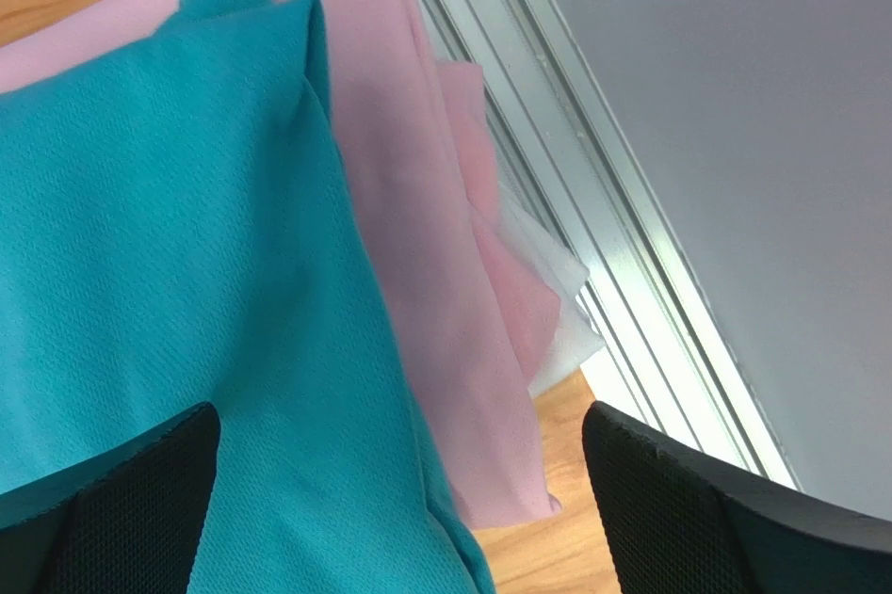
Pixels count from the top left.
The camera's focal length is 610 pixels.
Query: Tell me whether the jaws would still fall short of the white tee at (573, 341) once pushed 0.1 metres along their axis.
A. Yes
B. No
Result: B. No
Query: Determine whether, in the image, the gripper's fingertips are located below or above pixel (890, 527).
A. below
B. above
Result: B. above
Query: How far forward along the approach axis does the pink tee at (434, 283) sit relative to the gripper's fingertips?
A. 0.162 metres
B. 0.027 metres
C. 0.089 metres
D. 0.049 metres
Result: D. 0.049 metres
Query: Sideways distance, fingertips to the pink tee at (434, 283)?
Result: right by 0.009 metres
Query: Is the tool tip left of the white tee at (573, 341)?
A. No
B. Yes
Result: B. Yes
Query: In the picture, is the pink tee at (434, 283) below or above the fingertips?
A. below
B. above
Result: B. above
